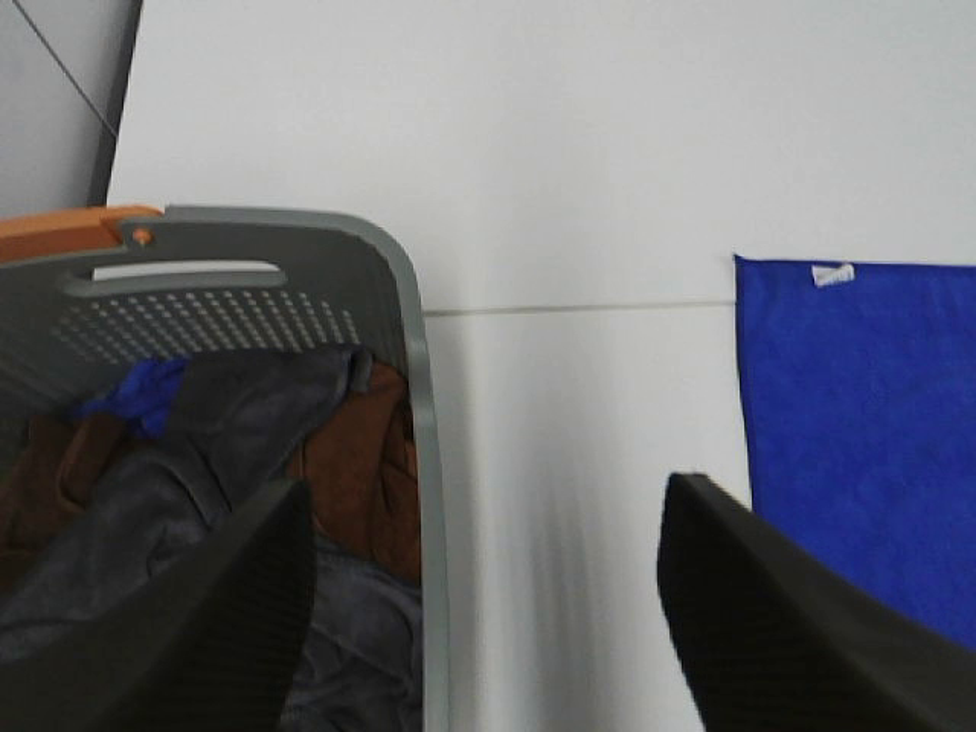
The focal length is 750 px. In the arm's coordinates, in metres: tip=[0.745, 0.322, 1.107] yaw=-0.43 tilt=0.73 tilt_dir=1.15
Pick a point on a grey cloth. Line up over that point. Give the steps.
Grey cloth: at (357, 682)
Going straight down, the gripper lands at: (472, 600)
Error right in the image: about -0.065 m
Error up in the image: about -0.044 m
Image right, in the arm's axes = (cos(yaw), sin(yaw)) = (cos(-0.43), sin(-0.43)) = (0.909, -0.417)
Image up, in the arm's axes = (-sin(yaw), cos(yaw)) = (0.417, 0.909)
Move = error right * image right + error up * image up = -0.065 * (0.909, -0.417) + (-0.044) * (0.417, 0.909) = (-0.077, -0.013) m
Goal = tip + move = (0.745, 0.322) + (-0.077, -0.013) = (0.668, 0.309) m
Length of the move = sqrt((-0.077)^2 + (-0.013)^2) = 0.078 m
Lined up before moving (within 0.02 m)? 0.078 >= 0.02, so no
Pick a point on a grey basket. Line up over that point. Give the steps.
Grey basket: at (296, 281)
Going straight down, the gripper lands at: (472, 600)
Error right in the image: about -0.099 m
Error up in the image: about 0.159 m
Image right, in the arm's axes = (cos(yaw), sin(yaw)) = (cos(-0.43), sin(-0.43)) = (0.909, -0.417)
Image up, in the arm's axes = (-sin(yaw), cos(yaw)) = (0.417, 0.909)
Move = error right * image right + error up * image up = -0.099 * (0.909, -0.417) + 0.159 * (0.417, 0.909) = (-0.024, 0.186) m
Goal = tip + move = (0.745, 0.322) + (-0.024, 0.186) = (0.721, 0.508) m
Length of the move = sqrt((-0.024)^2 + 0.186^2) = 0.188 m
Lined up before moving (within 0.02 m)? 0.188 >= 0.02, so no
